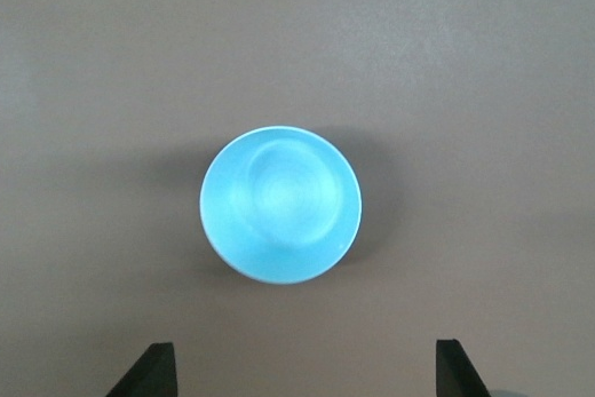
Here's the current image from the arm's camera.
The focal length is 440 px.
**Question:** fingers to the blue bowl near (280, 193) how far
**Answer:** ~220 mm.

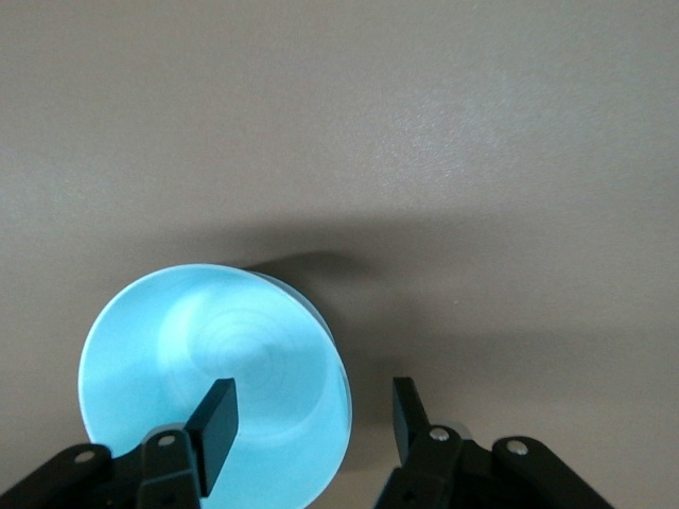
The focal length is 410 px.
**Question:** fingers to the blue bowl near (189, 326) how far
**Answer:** ~77 mm.

